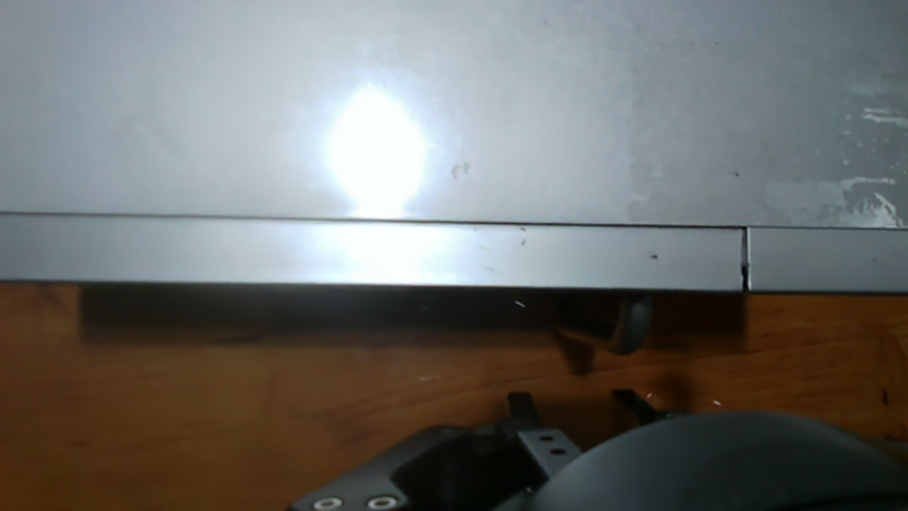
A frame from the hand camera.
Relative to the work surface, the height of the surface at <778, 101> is 27cm.
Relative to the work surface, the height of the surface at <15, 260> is 27cm.
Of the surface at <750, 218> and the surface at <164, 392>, the surface at <750, 218> is higher.
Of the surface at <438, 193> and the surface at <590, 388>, the surface at <438, 193> is higher.
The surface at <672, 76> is 27cm above the work surface.
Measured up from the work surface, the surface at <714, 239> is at 27cm.
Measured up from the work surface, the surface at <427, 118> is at 27cm.
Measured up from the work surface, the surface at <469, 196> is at 27cm.
